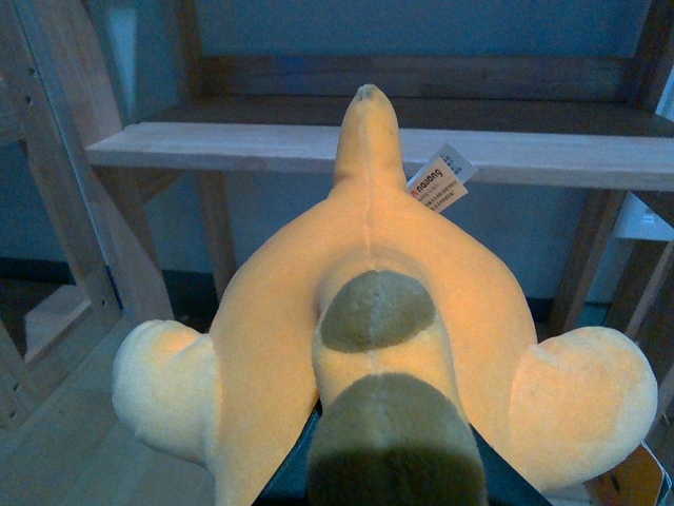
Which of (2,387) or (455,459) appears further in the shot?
(2,387)

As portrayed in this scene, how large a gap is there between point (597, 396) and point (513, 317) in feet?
0.107

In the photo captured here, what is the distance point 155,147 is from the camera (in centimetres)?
41.7

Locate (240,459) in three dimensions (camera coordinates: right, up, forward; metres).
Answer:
(-0.027, -0.056, 0.116)

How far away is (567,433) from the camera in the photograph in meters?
0.122

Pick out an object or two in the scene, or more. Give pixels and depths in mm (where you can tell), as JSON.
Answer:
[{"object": "orange plush toy", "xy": [369, 315], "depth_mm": 73}, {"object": "wooden shelf board", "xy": [212, 147]}]

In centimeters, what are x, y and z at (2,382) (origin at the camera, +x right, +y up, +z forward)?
(-61.4, -22.9, 76.3)

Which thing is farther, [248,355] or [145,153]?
[145,153]

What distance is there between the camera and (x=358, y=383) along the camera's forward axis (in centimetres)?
7.0

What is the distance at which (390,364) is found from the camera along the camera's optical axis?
0.072 meters

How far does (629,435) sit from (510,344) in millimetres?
41

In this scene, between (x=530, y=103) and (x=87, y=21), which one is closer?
(x=87, y=21)

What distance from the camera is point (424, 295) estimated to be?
0.256 feet

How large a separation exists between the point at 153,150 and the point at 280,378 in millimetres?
362

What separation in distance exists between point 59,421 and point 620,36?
110.6 centimetres

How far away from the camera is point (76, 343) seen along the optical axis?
880mm

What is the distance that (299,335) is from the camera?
121 mm

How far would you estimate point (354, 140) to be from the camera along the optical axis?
0.173 m
